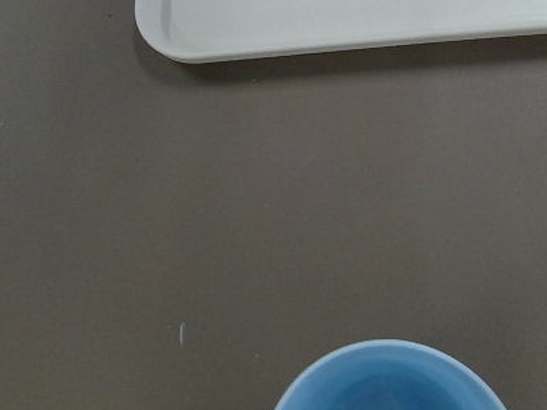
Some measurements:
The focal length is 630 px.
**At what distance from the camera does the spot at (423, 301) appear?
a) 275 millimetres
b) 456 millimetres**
a)

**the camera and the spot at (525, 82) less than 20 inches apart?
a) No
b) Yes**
b)

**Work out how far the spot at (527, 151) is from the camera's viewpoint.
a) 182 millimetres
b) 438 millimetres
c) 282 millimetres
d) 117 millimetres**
c)

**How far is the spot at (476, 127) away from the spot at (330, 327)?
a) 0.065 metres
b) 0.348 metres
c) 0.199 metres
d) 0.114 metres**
d)

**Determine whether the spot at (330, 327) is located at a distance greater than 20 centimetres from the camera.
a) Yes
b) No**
a)

